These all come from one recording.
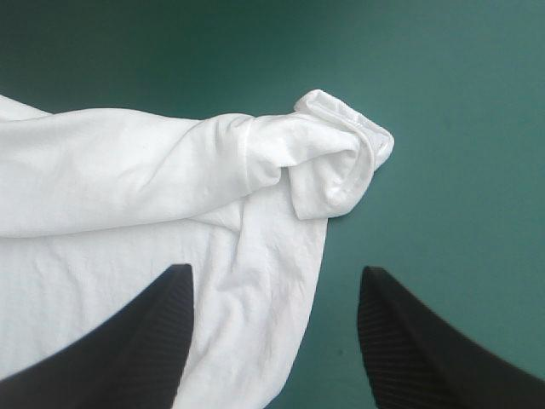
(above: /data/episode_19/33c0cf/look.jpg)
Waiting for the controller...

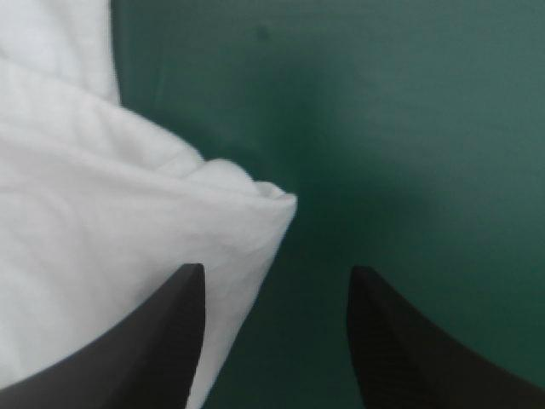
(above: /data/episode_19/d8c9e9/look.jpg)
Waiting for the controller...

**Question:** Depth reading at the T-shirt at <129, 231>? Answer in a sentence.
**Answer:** Relative to the camera, the T-shirt at <129, 231> sits at a depth of 14.3 centimetres.

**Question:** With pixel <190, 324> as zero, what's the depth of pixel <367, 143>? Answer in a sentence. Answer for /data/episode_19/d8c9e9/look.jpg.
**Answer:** Taking pixel <190, 324> as the reference, pixel <367, 143> is farther away by 3.9 centimetres.

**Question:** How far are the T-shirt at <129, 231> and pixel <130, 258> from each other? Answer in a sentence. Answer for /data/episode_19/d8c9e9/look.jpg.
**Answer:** The vector from the T-shirt at <129, 231> to pixel <130, 258> has a length of 1.0 centimetres.

